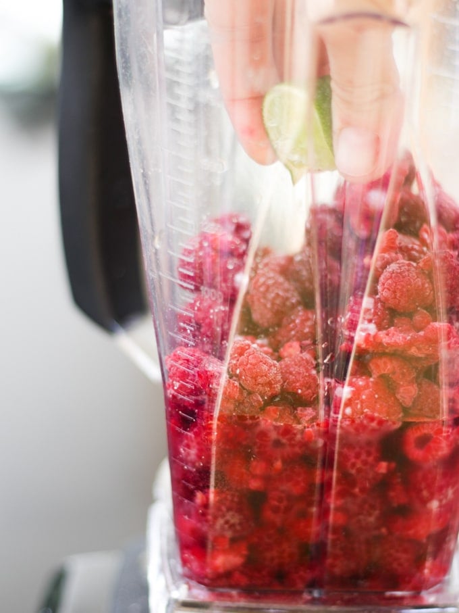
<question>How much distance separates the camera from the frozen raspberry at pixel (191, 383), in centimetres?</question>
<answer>34.3 cm</answer>
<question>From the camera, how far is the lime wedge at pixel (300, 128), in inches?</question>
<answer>12.6 in</answer>
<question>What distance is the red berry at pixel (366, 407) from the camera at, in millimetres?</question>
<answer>334 mm</answer>
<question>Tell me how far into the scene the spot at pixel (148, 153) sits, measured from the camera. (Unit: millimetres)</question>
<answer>346 mm</answer>
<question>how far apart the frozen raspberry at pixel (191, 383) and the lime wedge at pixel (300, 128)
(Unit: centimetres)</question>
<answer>8.7 cm</answer>
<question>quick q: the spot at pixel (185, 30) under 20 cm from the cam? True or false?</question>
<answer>False</answer>
